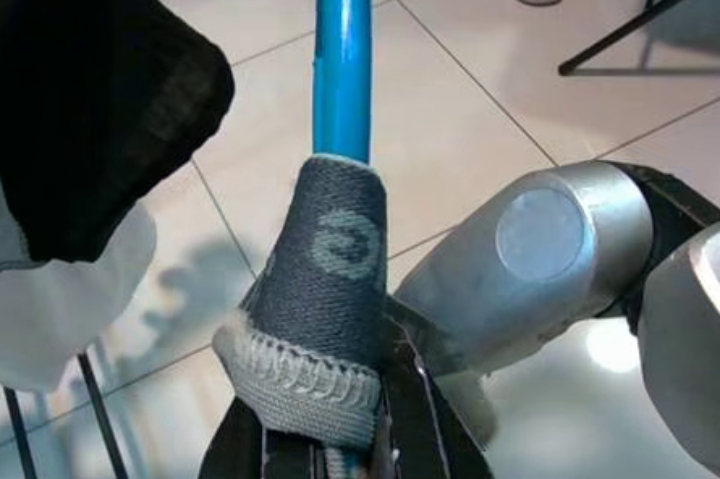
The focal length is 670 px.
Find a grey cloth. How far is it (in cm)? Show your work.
Pixel: (300, 348)
Edges: (235, 391), (379, 396)
Size in the image = √((379 - 235)² + (396 - 391)²) = 144 px
Actual size ≈ 1.7 cm
Distance from the camera = focal length · actual size / size in the image = 670 · 1.7 / 144 = 7.9 cm
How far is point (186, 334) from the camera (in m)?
1.040
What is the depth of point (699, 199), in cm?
34.8
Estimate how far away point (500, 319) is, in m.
0.379
